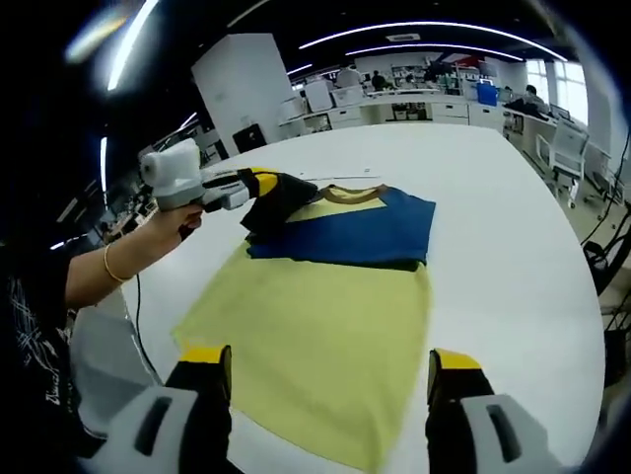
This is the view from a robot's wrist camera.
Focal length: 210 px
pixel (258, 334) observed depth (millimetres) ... 243
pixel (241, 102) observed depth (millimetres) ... 2223
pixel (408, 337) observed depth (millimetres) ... 190
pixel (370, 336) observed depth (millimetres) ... 205
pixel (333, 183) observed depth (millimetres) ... 485
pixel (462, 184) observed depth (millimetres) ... 349
